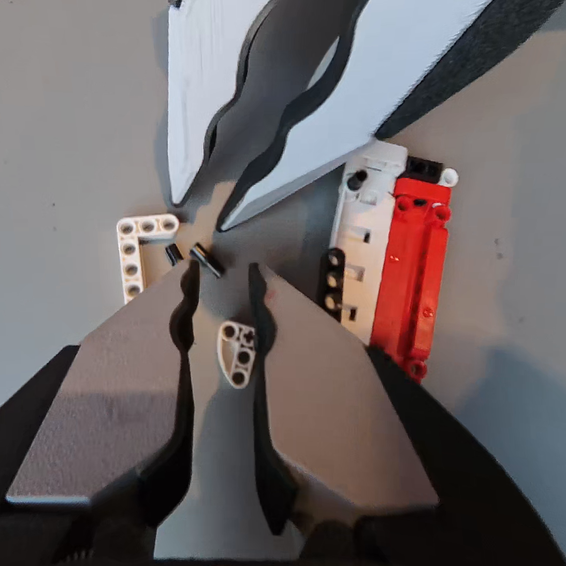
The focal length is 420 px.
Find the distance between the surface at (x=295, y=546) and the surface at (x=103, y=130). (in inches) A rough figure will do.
That's roughly 7 in.

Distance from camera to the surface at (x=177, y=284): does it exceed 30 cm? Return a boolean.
false

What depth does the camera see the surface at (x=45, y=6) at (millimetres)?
Approximately 166 mm.

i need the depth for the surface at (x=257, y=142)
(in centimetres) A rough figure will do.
About 18 cm from the camera.

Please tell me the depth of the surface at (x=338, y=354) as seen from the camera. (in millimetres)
Roughly 94 mm from the viewpoint.

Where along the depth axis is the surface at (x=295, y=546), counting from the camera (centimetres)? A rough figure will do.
The surface at (x=295, y=546) sits about 16 cm away.

